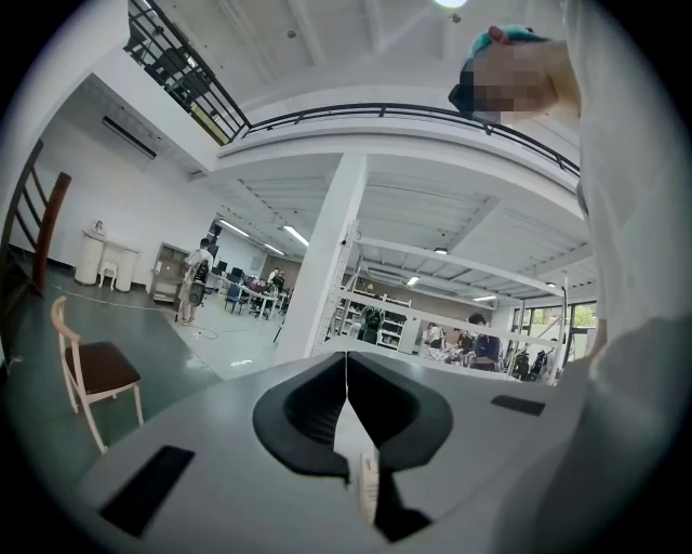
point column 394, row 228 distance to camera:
2908 millimeters
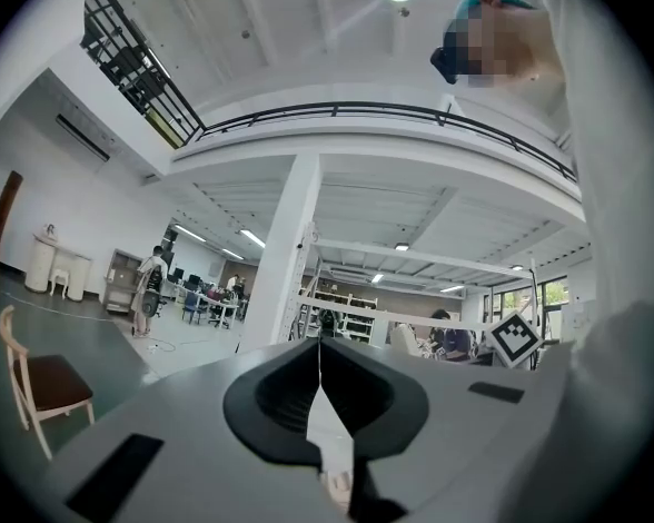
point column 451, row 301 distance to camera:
4323 millimeters
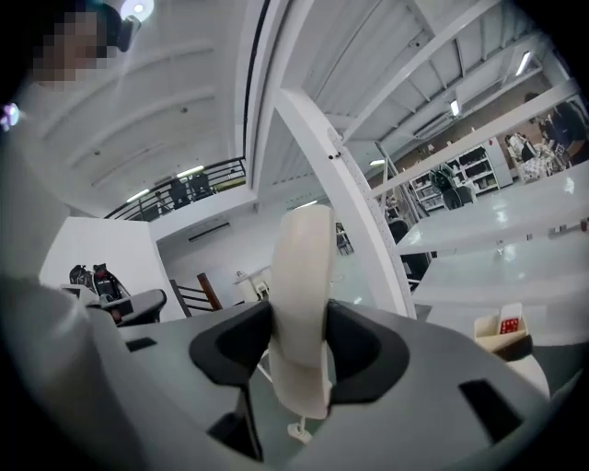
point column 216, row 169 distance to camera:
3363 millimeters
